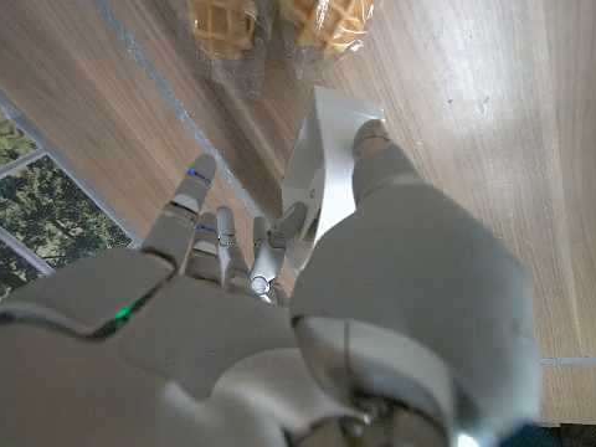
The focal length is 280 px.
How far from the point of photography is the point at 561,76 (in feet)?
0.911

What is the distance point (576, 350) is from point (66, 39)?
846mm

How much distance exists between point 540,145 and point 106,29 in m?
0.499

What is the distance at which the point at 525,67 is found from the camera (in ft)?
0.912

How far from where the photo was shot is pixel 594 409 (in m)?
0.547

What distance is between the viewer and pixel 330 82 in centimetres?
31.2

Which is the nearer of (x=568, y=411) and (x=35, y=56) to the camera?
(x=35, y=56)

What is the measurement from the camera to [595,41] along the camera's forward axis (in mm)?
261

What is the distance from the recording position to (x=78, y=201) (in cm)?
45.2

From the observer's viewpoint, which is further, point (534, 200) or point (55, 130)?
point (55, 130)

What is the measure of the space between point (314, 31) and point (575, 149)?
0.289 meters

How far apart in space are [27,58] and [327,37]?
40.1 cm

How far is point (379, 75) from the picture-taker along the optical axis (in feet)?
0.986

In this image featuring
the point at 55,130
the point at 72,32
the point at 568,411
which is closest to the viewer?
the point at 72,32

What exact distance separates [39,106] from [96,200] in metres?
0.150

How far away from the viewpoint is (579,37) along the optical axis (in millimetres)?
261

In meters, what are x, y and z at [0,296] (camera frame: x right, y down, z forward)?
(-0.399, 0.090, 0.342)

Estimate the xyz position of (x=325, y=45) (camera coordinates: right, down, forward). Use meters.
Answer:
(0.026, -0.158, 0.276)

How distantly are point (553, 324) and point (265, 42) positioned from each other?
55.3 centimetres

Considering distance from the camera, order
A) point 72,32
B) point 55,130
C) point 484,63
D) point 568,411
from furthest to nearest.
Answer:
1. point 568,411
2. point 55,130
3. point 72,32
4. point 484,63

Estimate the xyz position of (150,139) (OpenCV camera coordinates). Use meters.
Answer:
(-0.214, -0.112, 0.393)

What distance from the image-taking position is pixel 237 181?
0.407 meters

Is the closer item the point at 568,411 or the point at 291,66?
the point at 291,66
